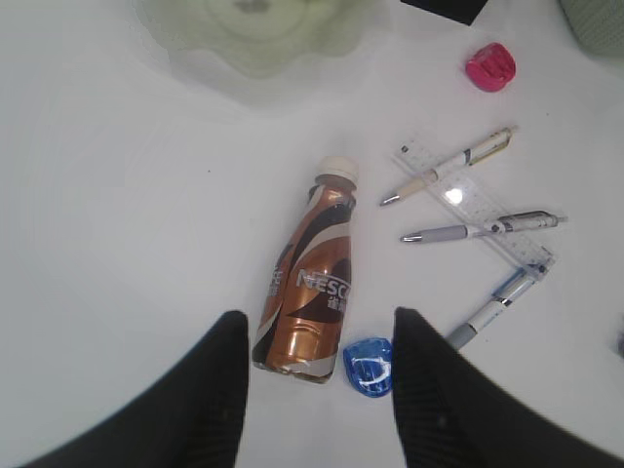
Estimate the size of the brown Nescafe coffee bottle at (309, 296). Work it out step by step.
Actual size: about 16.3 cm
Endpoints: (289, 374), (345, 157)
Size in pixels = sqrt((345 - 289)^2 + (374 - 157)^2) = 224 px
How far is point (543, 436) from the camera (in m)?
0.07
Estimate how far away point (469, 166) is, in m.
0.42
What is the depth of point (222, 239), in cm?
38.0
